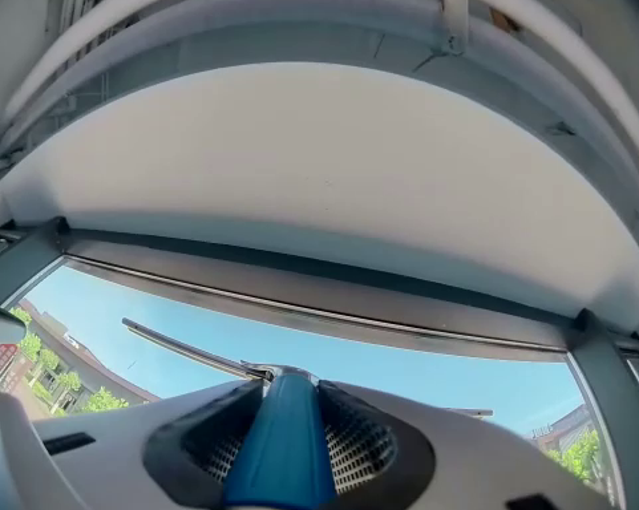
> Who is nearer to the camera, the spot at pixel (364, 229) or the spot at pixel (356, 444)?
It's the spot at pixel (356, 444).
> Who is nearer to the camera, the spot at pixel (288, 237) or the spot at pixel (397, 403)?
It's the spot at pixel (397, 403).
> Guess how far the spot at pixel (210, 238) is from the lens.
0.362 meters or so.
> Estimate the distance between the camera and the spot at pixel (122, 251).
Depth: 0.357 meters.
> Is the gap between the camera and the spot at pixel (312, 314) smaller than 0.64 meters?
Yes
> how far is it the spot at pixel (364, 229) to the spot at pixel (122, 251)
roughly 0.550 meters
